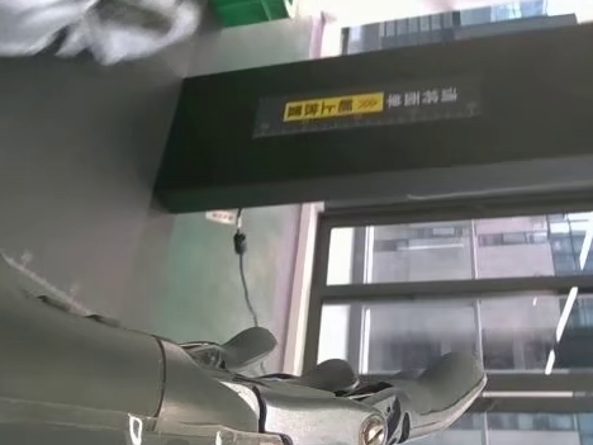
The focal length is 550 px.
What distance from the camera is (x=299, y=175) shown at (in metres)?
0.472

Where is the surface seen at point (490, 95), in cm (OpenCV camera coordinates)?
(16.2, -10.6, 44.5)

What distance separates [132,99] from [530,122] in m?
0.339

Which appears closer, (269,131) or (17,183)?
(17,183)

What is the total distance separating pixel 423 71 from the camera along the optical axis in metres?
0.483

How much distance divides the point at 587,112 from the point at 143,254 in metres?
0.390

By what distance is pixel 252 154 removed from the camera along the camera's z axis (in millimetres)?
502

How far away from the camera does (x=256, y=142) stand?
19.98 inches

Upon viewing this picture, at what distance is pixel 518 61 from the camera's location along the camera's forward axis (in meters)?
0.453

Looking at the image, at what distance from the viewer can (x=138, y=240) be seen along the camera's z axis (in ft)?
1.623

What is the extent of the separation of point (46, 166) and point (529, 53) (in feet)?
1.277

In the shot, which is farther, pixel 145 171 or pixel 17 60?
pixel 145 171

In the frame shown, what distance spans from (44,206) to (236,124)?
201 millimetres

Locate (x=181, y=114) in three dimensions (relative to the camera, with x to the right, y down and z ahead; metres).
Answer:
(-0.114, -0.108, 0.562)

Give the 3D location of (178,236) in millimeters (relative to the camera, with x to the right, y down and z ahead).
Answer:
(-118, 14, 563)

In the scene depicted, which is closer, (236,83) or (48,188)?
(48,188)

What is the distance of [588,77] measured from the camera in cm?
42.1

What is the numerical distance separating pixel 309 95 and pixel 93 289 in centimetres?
25.5

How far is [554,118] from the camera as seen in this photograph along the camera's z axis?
414 millimetres

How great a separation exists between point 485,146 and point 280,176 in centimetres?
17.4

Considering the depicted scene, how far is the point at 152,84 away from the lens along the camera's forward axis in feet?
1.752
